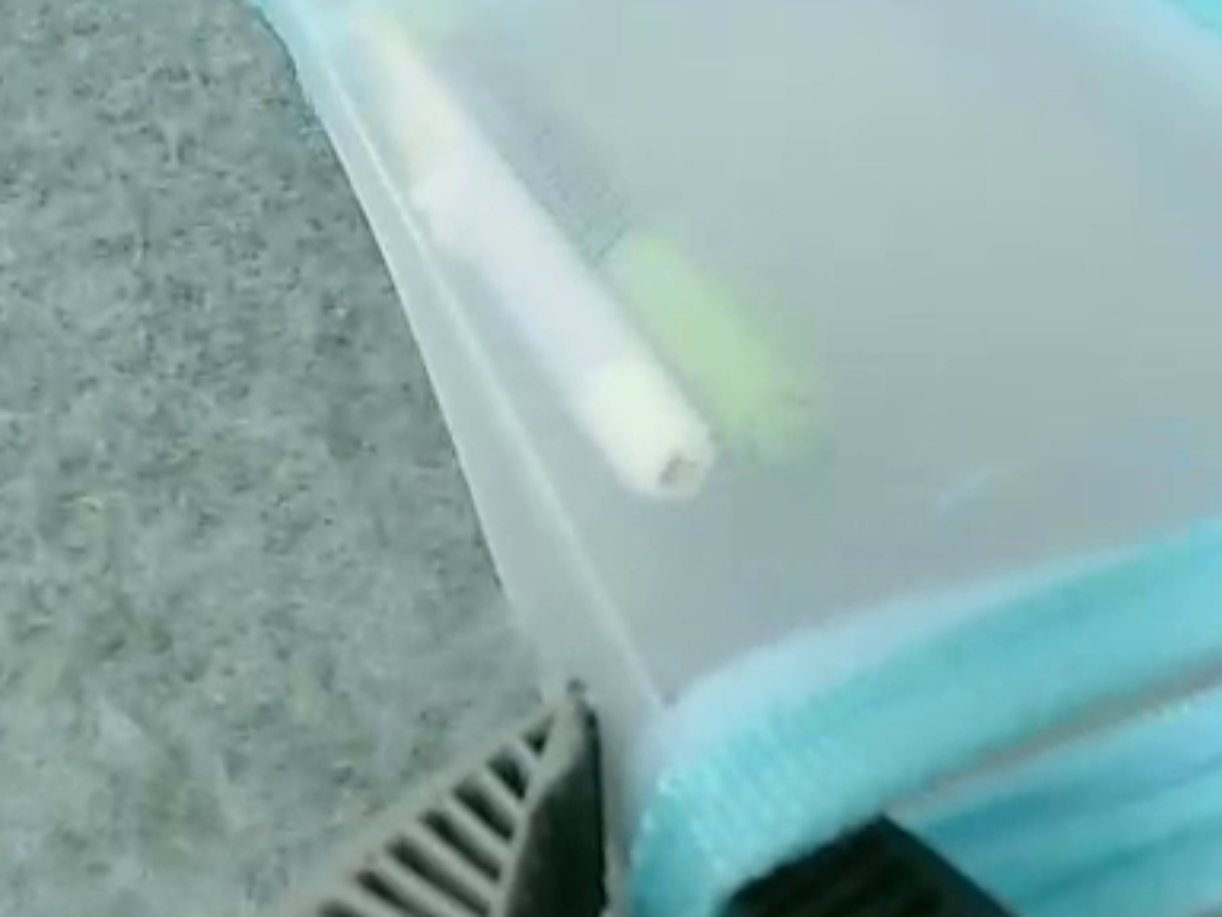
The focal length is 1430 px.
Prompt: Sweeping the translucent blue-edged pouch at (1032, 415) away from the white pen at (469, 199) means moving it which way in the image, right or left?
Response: right

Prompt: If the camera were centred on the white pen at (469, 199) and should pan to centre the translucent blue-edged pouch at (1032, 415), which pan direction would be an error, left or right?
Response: left

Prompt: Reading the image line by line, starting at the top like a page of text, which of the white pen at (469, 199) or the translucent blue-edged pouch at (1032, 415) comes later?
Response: the translucent blue-edged pouch

